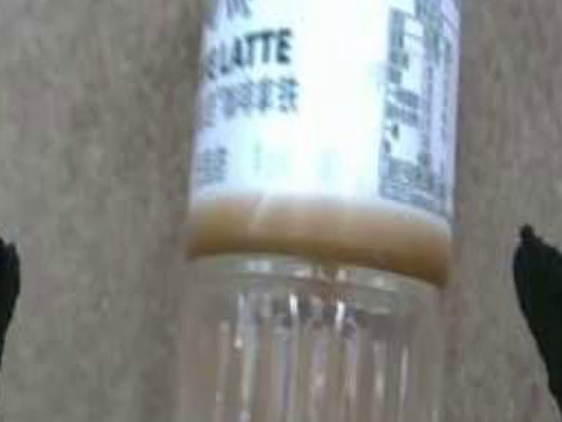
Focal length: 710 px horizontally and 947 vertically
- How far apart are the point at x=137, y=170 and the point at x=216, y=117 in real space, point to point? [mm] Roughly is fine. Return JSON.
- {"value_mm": 46}
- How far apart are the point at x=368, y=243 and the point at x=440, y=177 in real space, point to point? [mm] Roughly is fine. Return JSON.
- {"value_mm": 18}
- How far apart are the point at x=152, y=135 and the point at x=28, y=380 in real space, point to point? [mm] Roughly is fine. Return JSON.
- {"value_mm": 57}
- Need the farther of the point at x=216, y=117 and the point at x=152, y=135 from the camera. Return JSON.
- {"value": "point at x=152, y=135"}
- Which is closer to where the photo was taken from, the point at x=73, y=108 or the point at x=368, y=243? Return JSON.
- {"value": "point at x=368, y=243"}
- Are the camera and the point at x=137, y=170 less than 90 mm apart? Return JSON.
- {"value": false}
